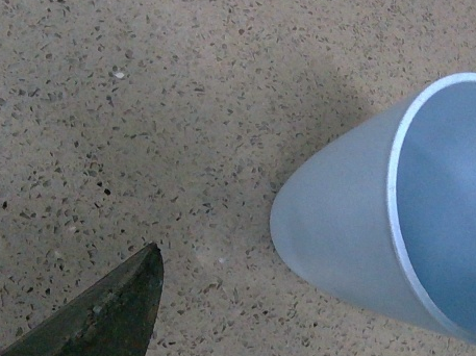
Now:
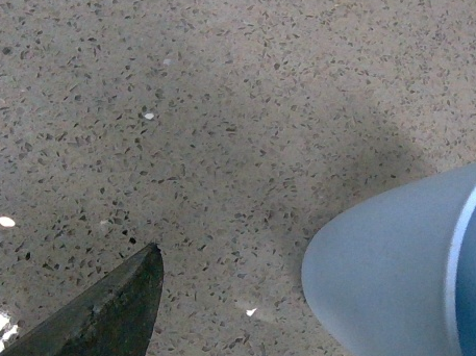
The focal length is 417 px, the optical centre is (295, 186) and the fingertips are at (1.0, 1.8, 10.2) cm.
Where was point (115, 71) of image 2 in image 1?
[84, 31]
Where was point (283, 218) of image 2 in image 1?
[251, 172]
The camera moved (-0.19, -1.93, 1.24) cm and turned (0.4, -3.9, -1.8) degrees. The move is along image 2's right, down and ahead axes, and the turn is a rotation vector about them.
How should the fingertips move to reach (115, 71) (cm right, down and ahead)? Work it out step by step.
Same point in image 1: (84, 31)
Lens distortion: small
With the camera's turn undone = (84, 31) rotated by (-0.4, 3.9, 1.8) degrees = (124, 33)
Disparity in y = 33 - 71 = -38 px
Pixels from centre = 33 - 186 = -153 px
Depth = (focal length * move down - pixels from centre * move ahead) / disparity = (417 * (-1.93) - (-153) * 1.24) / (-38) = (-804.81 - (-189.72)) / (-38) = -615.09 / (-38) = 16.2 cm
Right of the camera = (x - centre x) * depth / focal length = (115 - 295) * 16.2 / 417 = -7.0 cm
Down from the camera = (y - centre y) * depth / focal length = (71 - 186) * 16.2 / 417 = -4.5 cm
From the fingertips = (right, down, depth) - fingertips = (-7.0, -4.5, 16.2) - (1.0, 1.8, 10.2) = (-8.0, -6.3, 6.0) cm
Is that point where the fingertips would close? no
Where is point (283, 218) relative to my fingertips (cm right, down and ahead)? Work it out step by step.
Same point in image 1: (251, 172)
Lens distortion: small
With the camera's turn undone = (251, 172) rotated by (-0.4, 3.9, 1.8) degrees = (280, 174)
Disparity in y = 174 - 218 = -44 px
Pixels from centre = 174 - 186 = -12 px
Depth = (focal length * move down - pixels from centre * move ahead) / disparity = (417 * (-1.93) - (-12) * 1.24) / (-44) = (-804.81 - (-14.88)) / (-44) = -789.93 / (-44) = 18.0 cm
Right of the camera = (x - centre x) * depth / focal length = (283 - 295) * 18.0 / 417 = -0.5 cm
Down from the camera = (y - centre y) * depth / focal length = (218 - 186) * 18.0 / 417 = 1.4 cm
From the fingertips = (right, down, depth) - fingertips = (-0.5, 1.4, 18.0) - (1.0, 1.8, 10.2) = (-1.5, -0.4, 7.8) cm
Is that point where the fingertips would close? no
